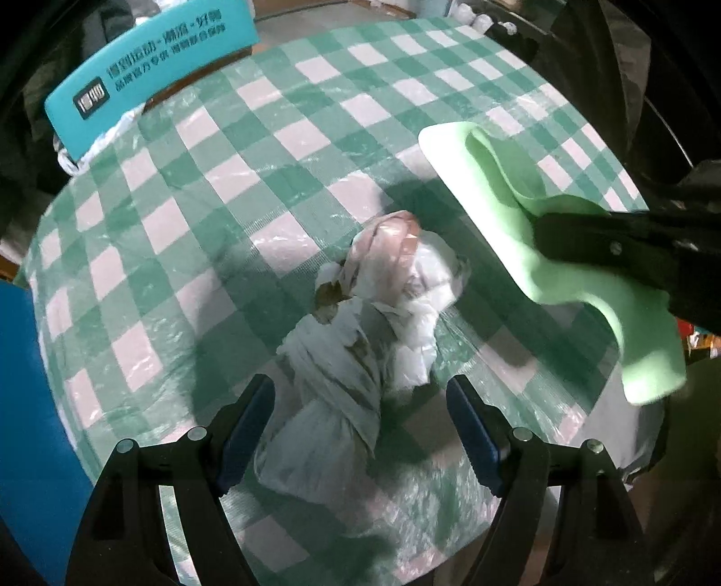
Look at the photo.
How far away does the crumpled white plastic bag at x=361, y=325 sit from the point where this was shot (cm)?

11.3 centimeters.

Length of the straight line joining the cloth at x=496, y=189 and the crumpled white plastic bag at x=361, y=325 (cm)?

8.0 centimeters.

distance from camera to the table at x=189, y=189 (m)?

0.155 meters.

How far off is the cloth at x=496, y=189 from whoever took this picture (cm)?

9.6 centimeters.

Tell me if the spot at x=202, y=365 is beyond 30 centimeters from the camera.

No.

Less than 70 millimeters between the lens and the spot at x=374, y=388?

No.

